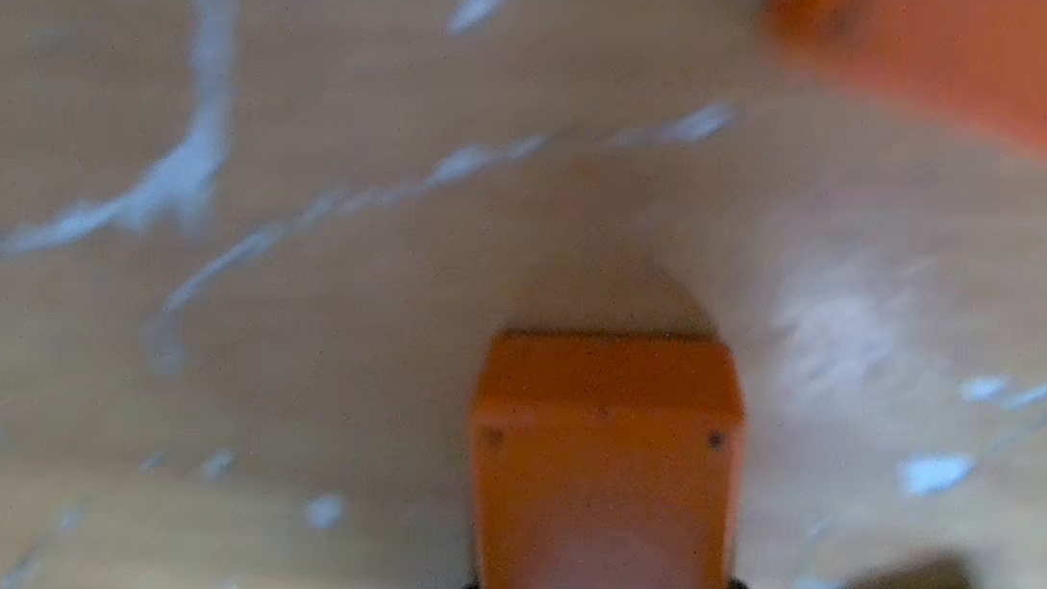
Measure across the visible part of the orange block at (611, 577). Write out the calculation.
Actual span ~ 2.8 cm
Endpoints: (480, 577), (727, 577)
Apparent span = 727 - 480 = 247 px
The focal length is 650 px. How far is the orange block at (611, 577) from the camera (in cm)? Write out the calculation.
Distance from the camera = focal length * actual span / apparent span = 650 * 2.8 / 247 = 7.4 cm
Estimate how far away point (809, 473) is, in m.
0.087
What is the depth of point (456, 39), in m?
0.063
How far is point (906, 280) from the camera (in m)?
0.075
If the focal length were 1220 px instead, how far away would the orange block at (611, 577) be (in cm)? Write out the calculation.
Distance from the camera = focal length * actual span / apparent span = 1220 * 2.8 / 247 = 13.8 cm
